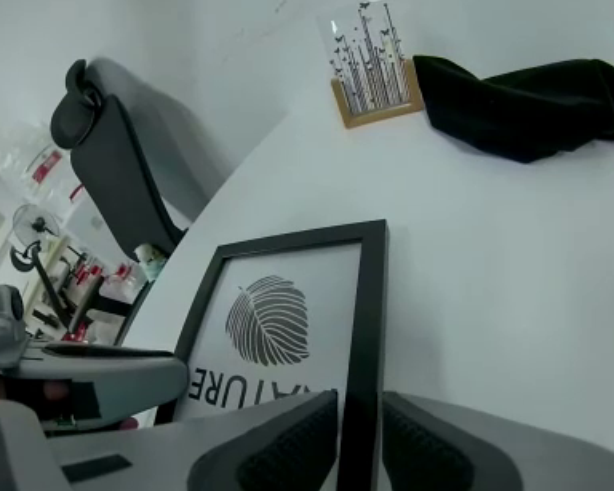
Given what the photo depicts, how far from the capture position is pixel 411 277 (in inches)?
5.35

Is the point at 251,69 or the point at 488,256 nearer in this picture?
the point at 488,256

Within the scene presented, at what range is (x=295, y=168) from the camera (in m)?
0.290

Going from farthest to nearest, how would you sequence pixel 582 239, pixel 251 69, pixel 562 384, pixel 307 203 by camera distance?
pixel 251 69 → pixel 307 203 → pixel 582 239 → pixel 562 384

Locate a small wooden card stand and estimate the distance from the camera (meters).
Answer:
(368,74), 0.268 meters

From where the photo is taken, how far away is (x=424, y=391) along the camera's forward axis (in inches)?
3.69

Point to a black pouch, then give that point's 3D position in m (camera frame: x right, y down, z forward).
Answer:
[531, 104], at (0.172, -0.124, 0.132)

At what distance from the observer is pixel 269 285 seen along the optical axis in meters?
0.175

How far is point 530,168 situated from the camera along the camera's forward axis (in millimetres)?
145

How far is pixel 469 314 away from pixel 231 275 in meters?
0.177

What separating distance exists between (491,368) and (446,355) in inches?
0.92

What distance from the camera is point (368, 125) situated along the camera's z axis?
293 millimetres

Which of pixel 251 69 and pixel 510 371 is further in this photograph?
pixel 251 69

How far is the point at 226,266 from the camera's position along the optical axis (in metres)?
0.212

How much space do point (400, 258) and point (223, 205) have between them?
242mm

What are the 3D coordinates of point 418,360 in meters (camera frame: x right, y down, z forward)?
(0.055, 0.058, 0.104)

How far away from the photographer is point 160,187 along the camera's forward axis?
0.886m

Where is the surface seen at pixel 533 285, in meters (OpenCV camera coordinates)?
(0.124, 0.019, 0.096)

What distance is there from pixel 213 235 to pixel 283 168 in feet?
0.381
